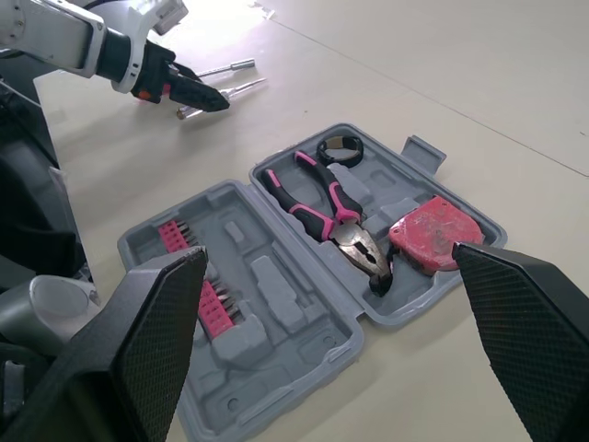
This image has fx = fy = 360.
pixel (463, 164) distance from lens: 34 cm
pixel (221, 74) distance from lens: 54 cm
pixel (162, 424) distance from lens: 7 cm
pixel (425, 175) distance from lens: 31 cm
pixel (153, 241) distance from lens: 32 cm
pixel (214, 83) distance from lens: 52 cm
